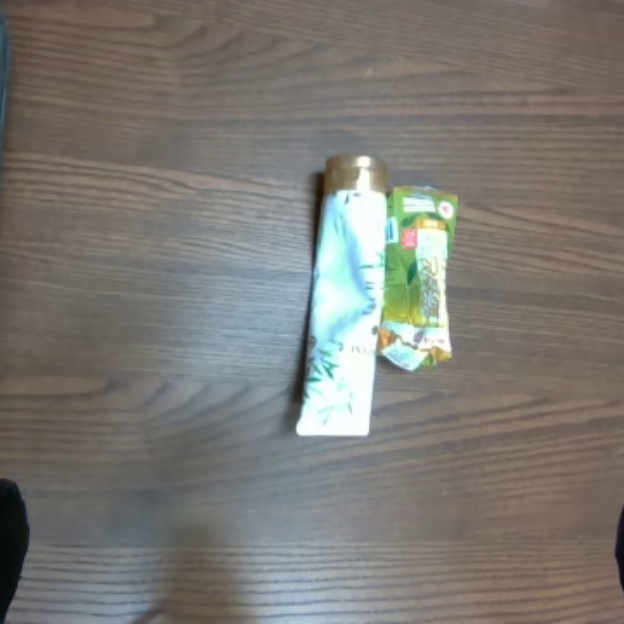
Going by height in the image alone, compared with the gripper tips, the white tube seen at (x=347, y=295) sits higher.
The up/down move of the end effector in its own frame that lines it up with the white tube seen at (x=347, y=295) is 0.10 meters down.
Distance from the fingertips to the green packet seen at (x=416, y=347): 0.33 meters.
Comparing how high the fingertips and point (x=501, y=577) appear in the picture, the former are higher.
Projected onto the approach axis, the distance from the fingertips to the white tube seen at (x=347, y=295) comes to 0.31 meters.
